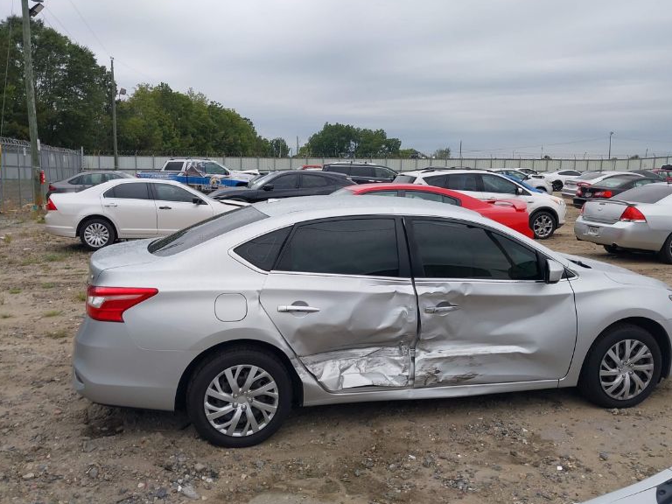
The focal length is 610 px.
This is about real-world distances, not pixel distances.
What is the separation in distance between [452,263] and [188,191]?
9364 mm

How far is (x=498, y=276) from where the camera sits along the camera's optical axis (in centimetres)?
456

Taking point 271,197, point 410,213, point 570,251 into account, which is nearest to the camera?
point 410,213

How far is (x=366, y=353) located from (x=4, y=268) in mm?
8946

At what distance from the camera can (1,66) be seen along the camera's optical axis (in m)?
62.0

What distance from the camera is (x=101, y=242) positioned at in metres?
12.4

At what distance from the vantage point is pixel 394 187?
10709 mm

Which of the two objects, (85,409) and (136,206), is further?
(136,206)

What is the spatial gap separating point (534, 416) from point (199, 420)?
2.51 meters

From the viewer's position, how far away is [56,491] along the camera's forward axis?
365cm

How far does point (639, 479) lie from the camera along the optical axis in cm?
384

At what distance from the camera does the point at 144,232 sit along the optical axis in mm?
12549

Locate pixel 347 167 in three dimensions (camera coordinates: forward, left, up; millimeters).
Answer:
(23466, -454, 3243)

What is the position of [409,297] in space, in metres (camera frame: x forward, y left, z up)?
(4.31, -0.52, -0.32)

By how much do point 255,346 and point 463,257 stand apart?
1663mm

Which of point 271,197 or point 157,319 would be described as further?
point 271,197

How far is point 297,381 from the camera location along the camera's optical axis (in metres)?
4.21

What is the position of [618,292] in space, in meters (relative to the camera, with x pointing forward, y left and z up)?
(4.73, -2.18, -0.31)

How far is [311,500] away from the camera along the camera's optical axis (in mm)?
3583

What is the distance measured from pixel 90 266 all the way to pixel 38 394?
1.39 m

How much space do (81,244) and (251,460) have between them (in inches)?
434

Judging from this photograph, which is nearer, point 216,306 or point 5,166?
point 216,306

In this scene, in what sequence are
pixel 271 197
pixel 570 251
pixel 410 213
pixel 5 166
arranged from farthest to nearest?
pixel 5 166 > pixel 271 197 > pixel 570 251 > pixel 410 213
